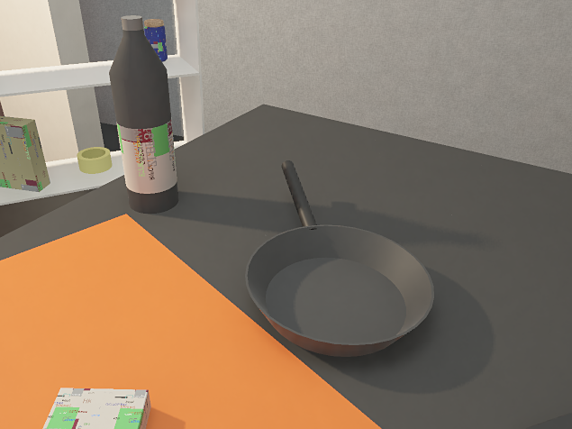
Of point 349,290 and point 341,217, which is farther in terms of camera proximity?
point 341,217

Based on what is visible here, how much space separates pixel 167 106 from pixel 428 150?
601mm

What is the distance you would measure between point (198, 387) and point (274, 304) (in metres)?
0.16

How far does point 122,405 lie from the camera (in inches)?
18.66

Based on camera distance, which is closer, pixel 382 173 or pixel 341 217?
pixel 341 217

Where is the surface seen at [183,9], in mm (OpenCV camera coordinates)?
(-311, -620, 1461)

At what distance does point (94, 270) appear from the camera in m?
0.69

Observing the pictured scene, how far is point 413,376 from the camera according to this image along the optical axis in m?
0.56

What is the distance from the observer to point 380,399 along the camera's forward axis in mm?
530

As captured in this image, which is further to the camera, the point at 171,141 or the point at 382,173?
the point at 382,173

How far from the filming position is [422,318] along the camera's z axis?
574 millimetres

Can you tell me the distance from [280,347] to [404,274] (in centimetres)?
20.9

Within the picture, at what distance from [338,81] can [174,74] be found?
1.62 metres

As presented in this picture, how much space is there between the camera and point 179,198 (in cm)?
87.7

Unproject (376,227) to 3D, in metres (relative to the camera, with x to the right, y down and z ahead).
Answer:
(0.151, 0.022, 0.819)

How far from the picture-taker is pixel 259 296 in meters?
0.63

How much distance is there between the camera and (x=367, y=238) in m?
0.72
